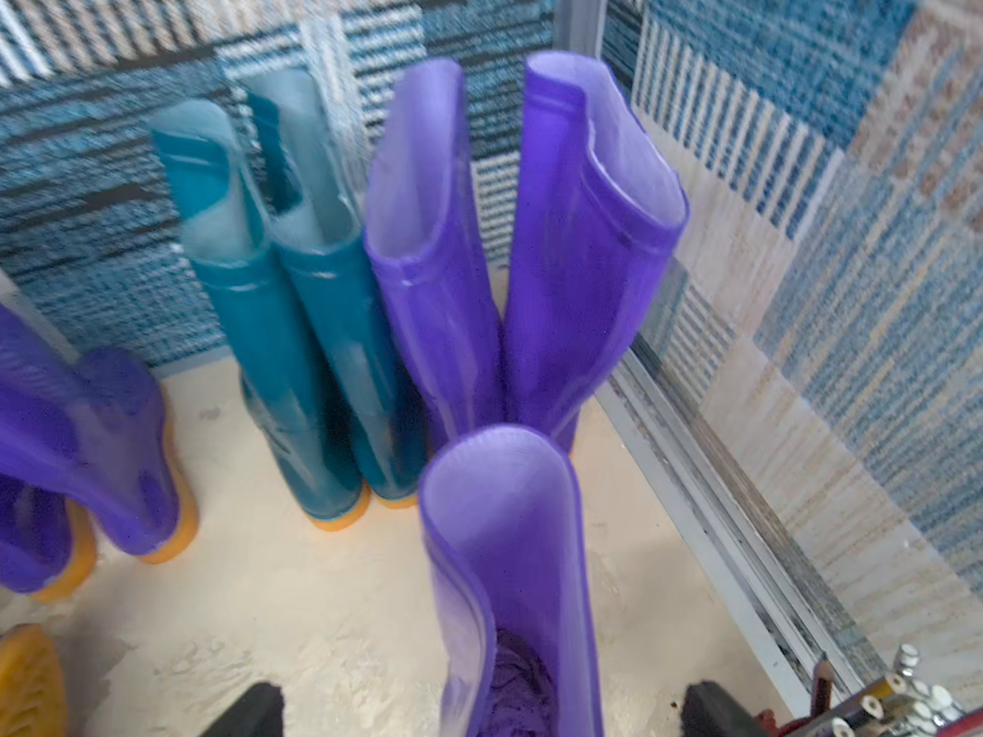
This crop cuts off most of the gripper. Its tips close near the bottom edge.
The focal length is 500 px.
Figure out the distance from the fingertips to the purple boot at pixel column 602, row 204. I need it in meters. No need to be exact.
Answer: I estimate 0.22 m.
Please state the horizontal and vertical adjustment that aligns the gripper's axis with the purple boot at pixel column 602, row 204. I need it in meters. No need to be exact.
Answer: Move the gripper 0.06 m to the right and 0.07 m up.
